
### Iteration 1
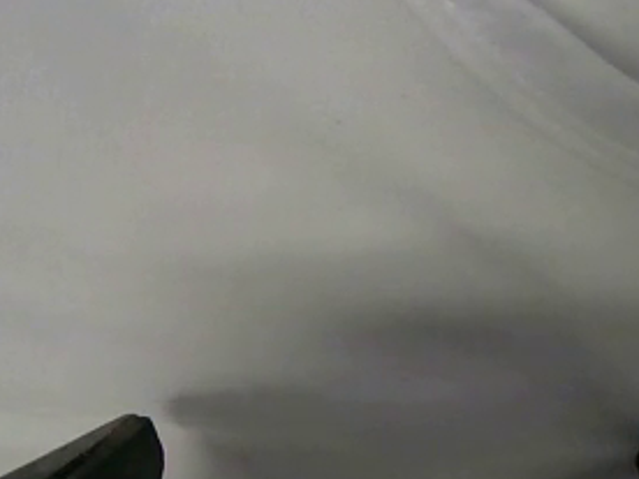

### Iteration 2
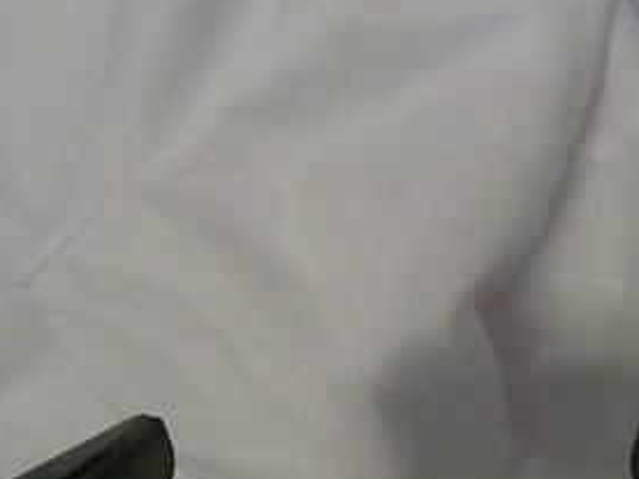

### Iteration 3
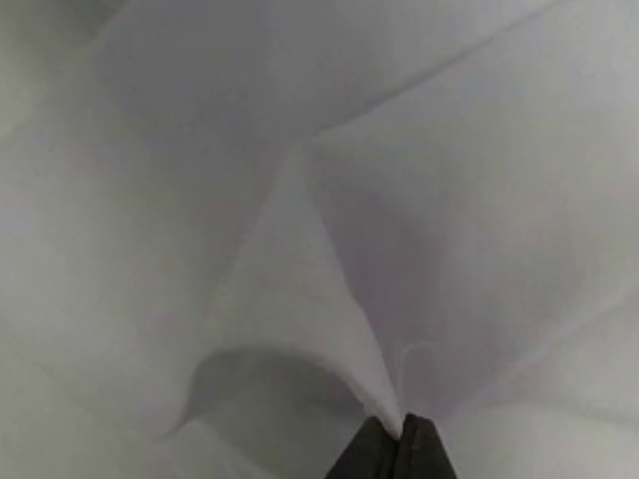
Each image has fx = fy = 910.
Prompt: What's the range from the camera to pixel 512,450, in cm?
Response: 17.2 cm

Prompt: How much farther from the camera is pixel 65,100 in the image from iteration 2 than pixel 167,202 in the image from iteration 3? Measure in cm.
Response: 9.9 cm

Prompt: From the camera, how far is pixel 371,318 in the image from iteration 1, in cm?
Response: 15.1 cm

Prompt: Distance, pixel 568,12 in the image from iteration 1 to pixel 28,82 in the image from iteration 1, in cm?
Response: 8.9 cm

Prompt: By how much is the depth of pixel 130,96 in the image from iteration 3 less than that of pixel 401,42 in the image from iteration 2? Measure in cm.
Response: 4.1 cm

